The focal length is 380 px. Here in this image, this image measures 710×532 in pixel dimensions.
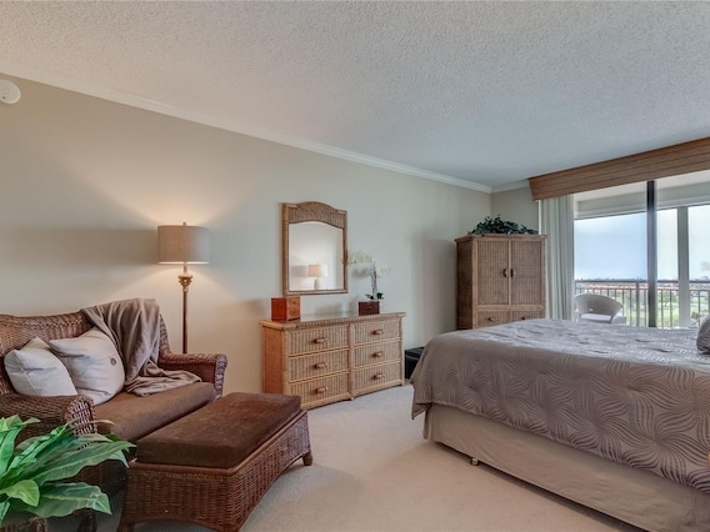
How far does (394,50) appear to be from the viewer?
213 centimetres

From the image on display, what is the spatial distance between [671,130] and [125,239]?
15.1 feet

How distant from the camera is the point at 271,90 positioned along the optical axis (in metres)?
2.59

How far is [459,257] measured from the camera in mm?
4876

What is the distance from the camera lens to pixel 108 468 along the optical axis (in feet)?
5.61

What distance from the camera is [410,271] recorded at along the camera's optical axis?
4546 mm

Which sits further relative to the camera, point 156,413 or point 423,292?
point 423,292

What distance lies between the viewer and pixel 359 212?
406 cm

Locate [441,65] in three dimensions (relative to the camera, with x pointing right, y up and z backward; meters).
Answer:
(0.52, 1.21, -2.28)

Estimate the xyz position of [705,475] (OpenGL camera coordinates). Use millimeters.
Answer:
(1321, -790, -1452)

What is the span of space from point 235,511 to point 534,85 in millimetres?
2961

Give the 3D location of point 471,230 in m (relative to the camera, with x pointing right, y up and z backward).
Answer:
(1.58, 0.48, -5.15)

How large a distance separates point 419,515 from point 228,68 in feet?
8.82

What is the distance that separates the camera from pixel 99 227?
2.56 meters

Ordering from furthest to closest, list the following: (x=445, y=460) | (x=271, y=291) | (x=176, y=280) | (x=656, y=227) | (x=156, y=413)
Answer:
(x=656, y=227), (x=271, y=291), (x=176, y=280), (x=445, y=460), (x=156, y=413)

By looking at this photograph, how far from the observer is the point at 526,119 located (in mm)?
3098

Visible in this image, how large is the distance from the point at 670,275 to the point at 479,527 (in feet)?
12.5

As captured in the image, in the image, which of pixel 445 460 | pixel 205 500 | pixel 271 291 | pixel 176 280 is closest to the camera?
pixel 205 500

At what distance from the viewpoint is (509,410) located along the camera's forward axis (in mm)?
2073

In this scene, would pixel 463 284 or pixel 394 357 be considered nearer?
pixel 394 357

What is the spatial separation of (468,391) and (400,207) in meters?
2.62

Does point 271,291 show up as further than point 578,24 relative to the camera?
Yes

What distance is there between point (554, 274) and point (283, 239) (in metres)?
3.51
